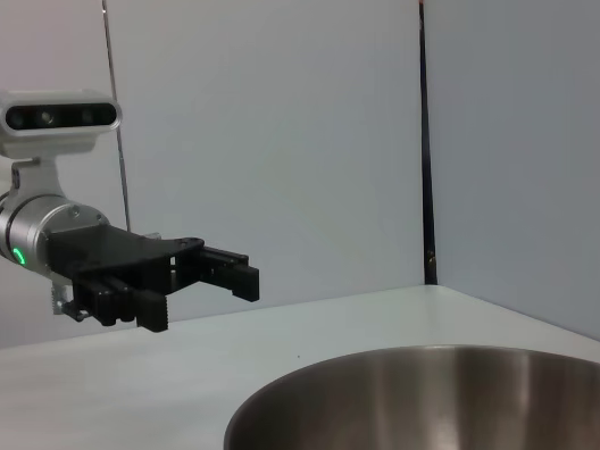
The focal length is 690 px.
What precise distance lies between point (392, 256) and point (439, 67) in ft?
0.864

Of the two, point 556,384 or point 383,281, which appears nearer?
point 556,384

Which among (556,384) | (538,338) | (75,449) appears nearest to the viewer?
(556,384)

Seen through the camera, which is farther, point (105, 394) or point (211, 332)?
point (211, 332)

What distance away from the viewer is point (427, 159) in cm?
96.7

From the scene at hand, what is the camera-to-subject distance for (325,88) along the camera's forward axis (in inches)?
35.42

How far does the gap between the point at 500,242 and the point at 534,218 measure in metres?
0.073

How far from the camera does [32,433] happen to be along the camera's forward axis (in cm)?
56.1

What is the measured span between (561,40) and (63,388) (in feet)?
1.973

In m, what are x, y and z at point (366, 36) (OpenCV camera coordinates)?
(0.087, -0.247, 0.908)

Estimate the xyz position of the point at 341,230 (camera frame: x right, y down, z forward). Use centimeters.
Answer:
(5.7, 0.7, 93.7)

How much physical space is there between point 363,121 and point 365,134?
18 mm

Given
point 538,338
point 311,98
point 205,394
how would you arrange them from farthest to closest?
point 311,98 > point 538,338 > point 205,394

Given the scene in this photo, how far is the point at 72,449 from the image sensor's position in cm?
52.8

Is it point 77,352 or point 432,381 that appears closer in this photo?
point 432,381

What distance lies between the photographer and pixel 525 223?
0.795 meters

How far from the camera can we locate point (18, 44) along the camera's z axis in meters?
0.773

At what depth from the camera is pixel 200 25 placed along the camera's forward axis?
2.741ft

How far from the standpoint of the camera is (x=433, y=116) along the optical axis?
0.944 metres

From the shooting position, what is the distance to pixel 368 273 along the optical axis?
961mm

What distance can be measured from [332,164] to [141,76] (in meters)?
0.268

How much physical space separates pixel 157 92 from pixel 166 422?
0.419 metres

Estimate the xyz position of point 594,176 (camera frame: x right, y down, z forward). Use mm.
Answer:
(293, -48, 691)
